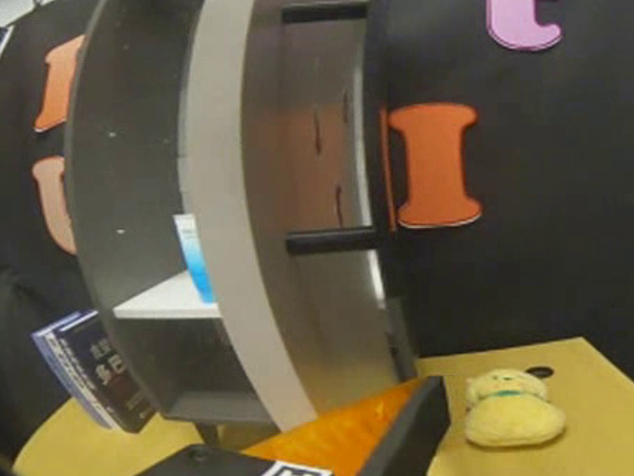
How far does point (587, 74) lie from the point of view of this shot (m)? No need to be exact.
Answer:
about 0.88 meters
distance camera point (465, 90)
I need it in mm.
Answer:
about 958 millimeters
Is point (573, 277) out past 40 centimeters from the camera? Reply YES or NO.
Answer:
YES
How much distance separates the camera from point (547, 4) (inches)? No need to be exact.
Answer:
about 35 inches
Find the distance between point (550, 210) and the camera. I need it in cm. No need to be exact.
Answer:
about 94 centimeters
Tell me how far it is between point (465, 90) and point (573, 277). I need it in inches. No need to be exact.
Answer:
about 22 inches
